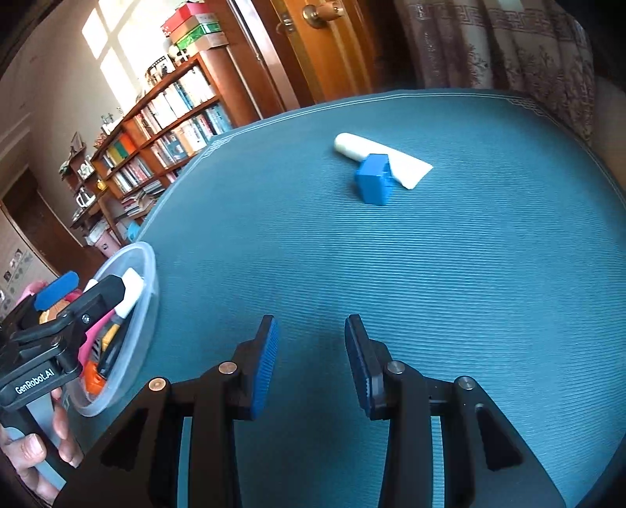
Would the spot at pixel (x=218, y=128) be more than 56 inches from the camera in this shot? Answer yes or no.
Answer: No.
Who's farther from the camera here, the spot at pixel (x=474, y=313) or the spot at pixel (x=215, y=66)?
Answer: The spot at pixel (x=215, y=66).
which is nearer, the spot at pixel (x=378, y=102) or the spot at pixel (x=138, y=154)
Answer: The spot at pixel (x=378, y=102).
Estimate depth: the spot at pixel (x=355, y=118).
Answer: 12.2 inches.
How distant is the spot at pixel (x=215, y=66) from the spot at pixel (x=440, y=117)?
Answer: 42.2 inches.
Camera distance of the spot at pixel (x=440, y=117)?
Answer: 9.6 inches.
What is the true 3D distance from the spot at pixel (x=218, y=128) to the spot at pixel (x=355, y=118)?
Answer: 41.7 inches.
